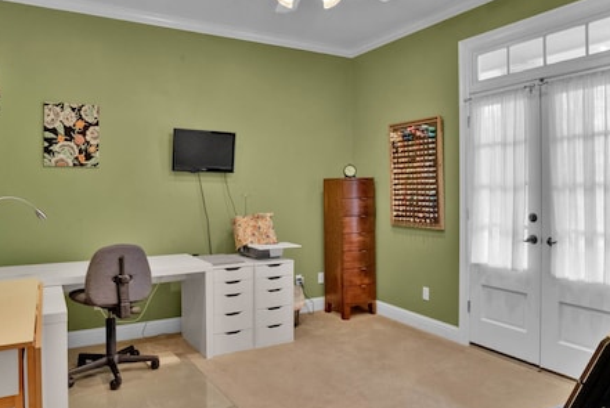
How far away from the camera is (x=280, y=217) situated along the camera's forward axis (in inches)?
189

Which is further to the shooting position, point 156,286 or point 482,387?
point 156,286

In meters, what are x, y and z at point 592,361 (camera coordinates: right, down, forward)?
(0.67, 0.37, 1.12)

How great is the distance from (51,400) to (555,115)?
11.6 feet

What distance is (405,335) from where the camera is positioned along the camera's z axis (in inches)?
165

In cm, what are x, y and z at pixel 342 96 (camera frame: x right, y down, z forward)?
(41, -119, 517)

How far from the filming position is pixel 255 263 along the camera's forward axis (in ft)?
12.9

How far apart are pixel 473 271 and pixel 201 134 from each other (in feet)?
8.61

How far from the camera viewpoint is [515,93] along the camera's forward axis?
3.49 meters

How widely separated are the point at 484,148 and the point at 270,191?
2049mm

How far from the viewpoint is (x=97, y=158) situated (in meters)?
3.88

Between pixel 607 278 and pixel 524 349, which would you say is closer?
pixel 607 278

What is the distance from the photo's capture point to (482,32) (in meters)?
3.71

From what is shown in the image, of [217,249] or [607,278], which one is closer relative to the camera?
[607,278]

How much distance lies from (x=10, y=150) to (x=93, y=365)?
1.75m

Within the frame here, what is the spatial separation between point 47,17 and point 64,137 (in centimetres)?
95

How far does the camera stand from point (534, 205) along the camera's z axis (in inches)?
134

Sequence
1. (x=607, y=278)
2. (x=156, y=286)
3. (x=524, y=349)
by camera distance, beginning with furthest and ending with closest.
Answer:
(x=156, y=286)
(x=524, y=349)
(x=607, y=278)

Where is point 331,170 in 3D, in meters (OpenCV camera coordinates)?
(0.28, -0.37, 5.13)

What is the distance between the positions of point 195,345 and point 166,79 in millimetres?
2291

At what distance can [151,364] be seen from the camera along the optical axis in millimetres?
3437

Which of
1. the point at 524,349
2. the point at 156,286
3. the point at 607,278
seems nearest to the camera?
the point at 607,278

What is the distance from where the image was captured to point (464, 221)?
3.93 meters
